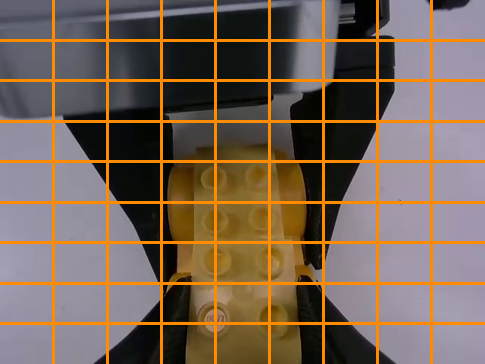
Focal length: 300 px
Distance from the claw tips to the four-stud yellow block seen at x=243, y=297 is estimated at 0.3 inches.
